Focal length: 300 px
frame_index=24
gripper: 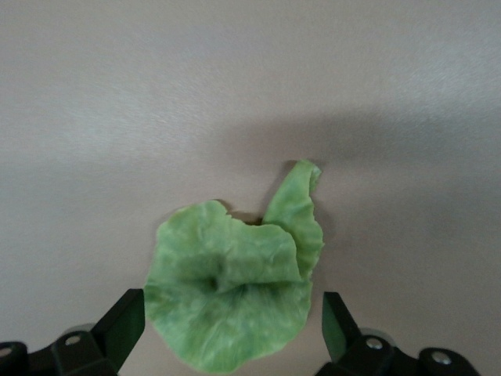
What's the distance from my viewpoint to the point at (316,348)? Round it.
20 cm, roughly.
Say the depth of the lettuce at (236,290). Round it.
Maybe 19 cm.
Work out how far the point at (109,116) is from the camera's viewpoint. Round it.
About 18 cm.
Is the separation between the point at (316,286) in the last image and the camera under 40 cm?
yes
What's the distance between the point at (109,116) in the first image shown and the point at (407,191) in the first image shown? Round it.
I get 18 cm.
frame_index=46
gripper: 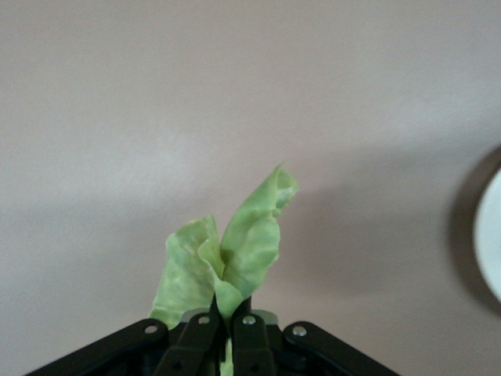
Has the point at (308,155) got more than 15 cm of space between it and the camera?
yes
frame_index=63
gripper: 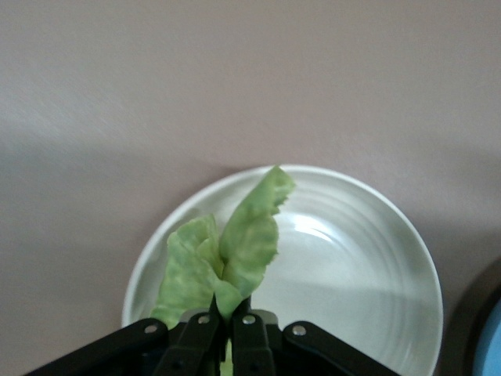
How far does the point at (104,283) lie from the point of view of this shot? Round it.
20 cm.
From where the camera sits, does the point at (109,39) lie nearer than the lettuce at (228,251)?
no
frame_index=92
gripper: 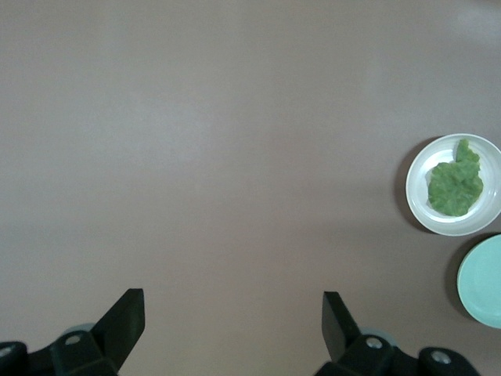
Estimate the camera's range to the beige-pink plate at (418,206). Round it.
60 cm or so.
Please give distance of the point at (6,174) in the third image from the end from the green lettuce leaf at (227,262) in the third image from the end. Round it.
Around 33 cm.
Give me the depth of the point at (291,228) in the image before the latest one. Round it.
Around 19 cm.
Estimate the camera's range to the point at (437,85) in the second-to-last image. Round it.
21 cm or so.
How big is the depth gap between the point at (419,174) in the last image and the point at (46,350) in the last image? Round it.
That's about 49 cm.
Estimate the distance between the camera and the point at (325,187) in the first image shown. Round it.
Estimated at 18 cm.
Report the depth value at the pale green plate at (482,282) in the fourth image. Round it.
Roughly 62 cm.
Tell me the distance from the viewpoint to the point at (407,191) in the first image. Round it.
I'd say 18 cm.
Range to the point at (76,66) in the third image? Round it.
19 cm or so.
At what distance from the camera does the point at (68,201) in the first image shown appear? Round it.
19 cm or so.
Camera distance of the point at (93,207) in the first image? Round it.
It's 19 cm away.
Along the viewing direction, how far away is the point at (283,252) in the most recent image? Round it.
Somewhere near 64 cm.
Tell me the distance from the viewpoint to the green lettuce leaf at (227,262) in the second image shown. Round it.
It's about 14 cm away.
